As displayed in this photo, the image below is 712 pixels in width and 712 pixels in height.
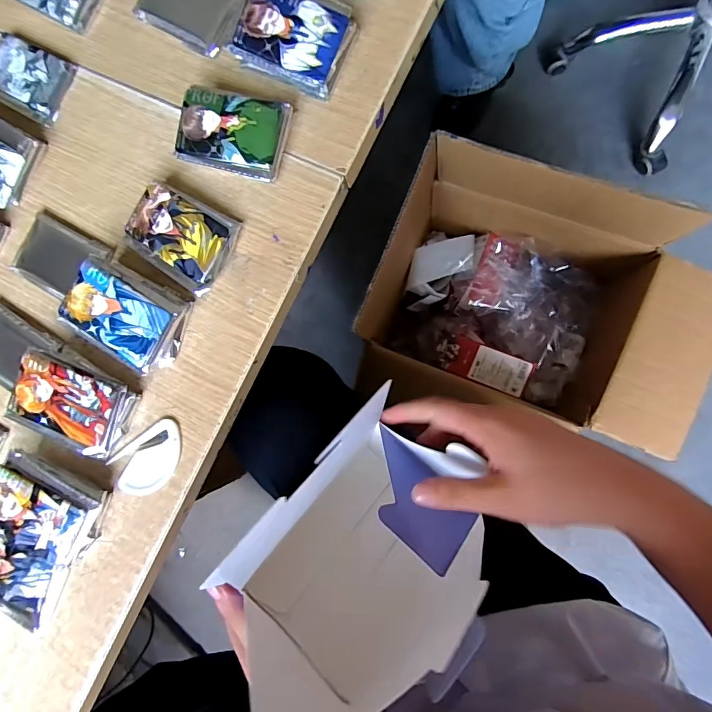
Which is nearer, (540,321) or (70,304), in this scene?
(70,304)

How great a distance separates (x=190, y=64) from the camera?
40.0cm

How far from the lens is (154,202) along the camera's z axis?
0.367 metres

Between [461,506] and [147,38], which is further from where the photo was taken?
[147,38]

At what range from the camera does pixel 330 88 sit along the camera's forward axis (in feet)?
1.236

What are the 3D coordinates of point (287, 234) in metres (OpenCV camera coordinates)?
(-0.060, -0.106, 0.371)

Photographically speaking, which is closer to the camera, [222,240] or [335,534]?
[222,240]

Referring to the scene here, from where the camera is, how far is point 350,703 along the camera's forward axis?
33.1cm

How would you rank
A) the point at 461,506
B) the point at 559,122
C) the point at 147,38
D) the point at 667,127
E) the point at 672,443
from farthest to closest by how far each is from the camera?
the point at 559,122
the point at 667,127
the point at 672,443
the point at 147,38
the point at 461,506

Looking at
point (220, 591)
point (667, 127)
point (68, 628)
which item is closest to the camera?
point (220, 591)

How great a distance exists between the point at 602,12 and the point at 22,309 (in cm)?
127.1

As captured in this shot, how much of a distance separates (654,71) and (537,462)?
119.1 cm

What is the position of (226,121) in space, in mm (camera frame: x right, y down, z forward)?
(-108, -196, 356)

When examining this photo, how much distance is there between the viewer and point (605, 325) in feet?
2.311

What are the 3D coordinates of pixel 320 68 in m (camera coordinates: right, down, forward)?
(-0.029, -0.236, 0.348)

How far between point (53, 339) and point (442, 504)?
0.373m

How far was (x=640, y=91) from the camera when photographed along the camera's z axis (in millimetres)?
1015

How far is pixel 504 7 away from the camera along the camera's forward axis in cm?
67.0

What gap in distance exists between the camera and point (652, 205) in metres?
0.499

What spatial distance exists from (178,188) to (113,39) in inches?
6.98

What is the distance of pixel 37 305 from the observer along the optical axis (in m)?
0.400

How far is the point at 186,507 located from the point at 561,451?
0.994ft

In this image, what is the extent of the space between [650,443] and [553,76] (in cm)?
91.5
